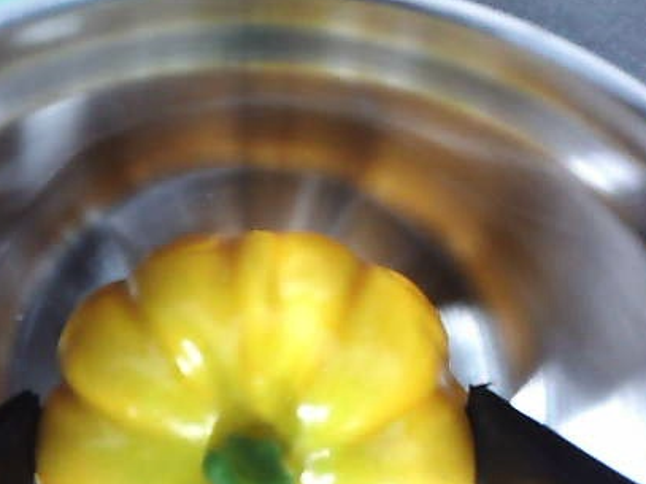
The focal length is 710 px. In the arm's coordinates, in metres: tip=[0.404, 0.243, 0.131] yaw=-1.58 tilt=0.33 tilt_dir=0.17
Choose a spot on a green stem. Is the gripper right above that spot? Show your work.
Green stem: at (246, 473)
Spot straight below the gripper: (256, 413)
Offset right in the picture ≈ 0.000 m
Offset up in the picture ≈ -0.001 m
Picture right, in the arm's axes = (cos(yaw), sin(yaw)) = (cos(-1.58), sin(-1.58)) = (-0.009, -1.000)
Picture up, in the arm's axes = (-sin(yaw), cos(yaw)) = (1.000, -0.009)
Move = offset right × picture right + offset up × picture up = 0.000 × (-0.009, -1.000) + (-0.001) × (1.000, -0.009) = (-0.001, 0.000) m
New position = tip + move = (0.404, 0.243) + (-0.001, 0.000) = (0.403, 0.243) m
Distance to move = √((-0.001)² + 0.000²) = 0.001 m
Lined up (within 0.02 m)? 0.001 < 0.02, so yes
